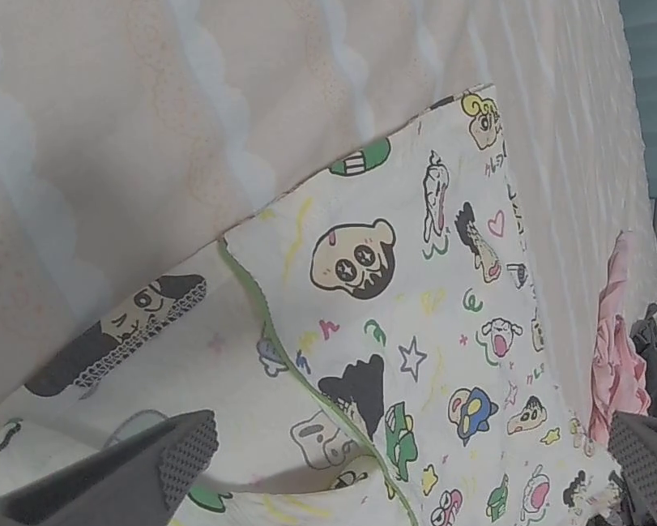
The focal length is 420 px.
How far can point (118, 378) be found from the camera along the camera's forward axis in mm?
141

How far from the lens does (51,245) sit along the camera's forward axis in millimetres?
125

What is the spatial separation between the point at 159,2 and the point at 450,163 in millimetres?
193

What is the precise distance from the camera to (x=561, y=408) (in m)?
0.419

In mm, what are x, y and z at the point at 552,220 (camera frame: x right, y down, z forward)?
(244, -44, 416)

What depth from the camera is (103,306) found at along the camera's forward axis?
0.137 meters

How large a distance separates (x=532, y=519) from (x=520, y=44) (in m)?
0.510

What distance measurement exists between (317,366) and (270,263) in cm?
5.3

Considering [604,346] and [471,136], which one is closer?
[471,136]

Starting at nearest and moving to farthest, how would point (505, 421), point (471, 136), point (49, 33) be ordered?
point (49, 33)
point (471, 136)
point (505, 421)

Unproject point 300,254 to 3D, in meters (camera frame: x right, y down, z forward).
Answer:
(-0.013, -0.004, 0.186)

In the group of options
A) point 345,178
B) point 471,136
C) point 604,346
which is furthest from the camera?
point 604,346

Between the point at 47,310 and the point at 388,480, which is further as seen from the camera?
the point at 388,480

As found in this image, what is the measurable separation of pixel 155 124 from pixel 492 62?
281 mm

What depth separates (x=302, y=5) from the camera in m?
0.180

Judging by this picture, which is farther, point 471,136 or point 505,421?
point 505,421

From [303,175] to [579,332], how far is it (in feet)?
1.621

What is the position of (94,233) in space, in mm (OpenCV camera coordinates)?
(-78, -8, 134)

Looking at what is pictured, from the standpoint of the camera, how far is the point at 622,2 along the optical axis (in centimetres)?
94.2

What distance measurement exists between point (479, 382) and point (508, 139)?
20.5 cm

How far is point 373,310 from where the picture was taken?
221 millimetres

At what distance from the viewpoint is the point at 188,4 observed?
145 mm

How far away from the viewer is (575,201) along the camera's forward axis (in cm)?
47.7
